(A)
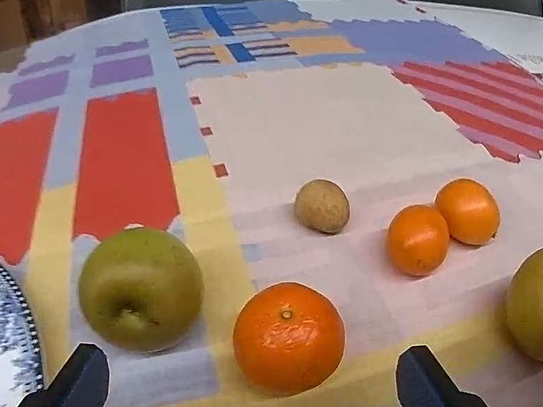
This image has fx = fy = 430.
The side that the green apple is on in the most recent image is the left.
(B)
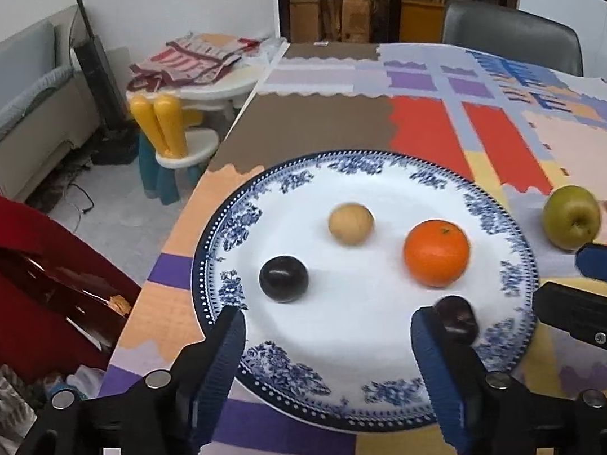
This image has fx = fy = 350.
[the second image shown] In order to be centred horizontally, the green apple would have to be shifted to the left.
